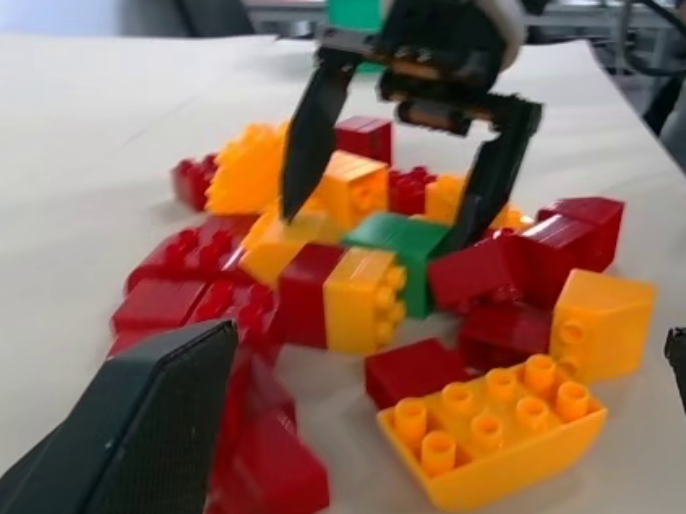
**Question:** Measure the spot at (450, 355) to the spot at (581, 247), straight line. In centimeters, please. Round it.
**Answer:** about 8cm

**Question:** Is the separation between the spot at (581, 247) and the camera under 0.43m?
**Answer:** yes

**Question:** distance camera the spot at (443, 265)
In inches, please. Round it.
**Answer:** about 10in

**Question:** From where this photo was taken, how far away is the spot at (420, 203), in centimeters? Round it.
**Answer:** about 32cm

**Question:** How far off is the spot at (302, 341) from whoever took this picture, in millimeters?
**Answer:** about 255mm

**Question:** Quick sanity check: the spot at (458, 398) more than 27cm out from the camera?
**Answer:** no

